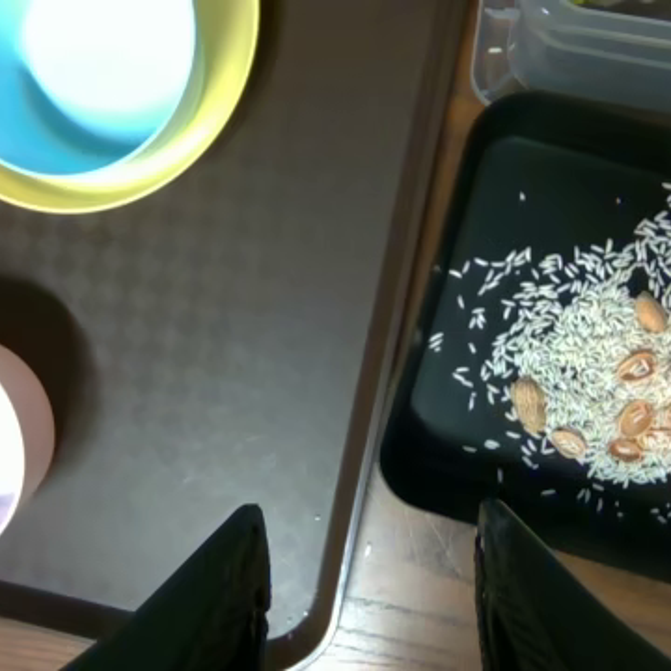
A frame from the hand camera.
Relative to my fingertips, how far to the side is the brown tray located at (192, 308)? In inches, please.
left 3.4
Relative to my fingertips, how far to the side is the blue bowl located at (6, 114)? In inches, please.
left 6.6
Relative to my fingertips, how far to the side is the black tray located at (558, 151)? In inches, please.
right 3.6
How big a vertical shift, in the end effector's frame, aims the gripper at the black tray located at (558, 151)? In inches, please.
up 1.2
How far forward until the jaws are level with the black tray located at (558, 151)? In inches, please.
8.9
How much further along its pointing direction must the tool tip go to reach the level of the brown tray located at (192, 308)? In inches, please.
8.5
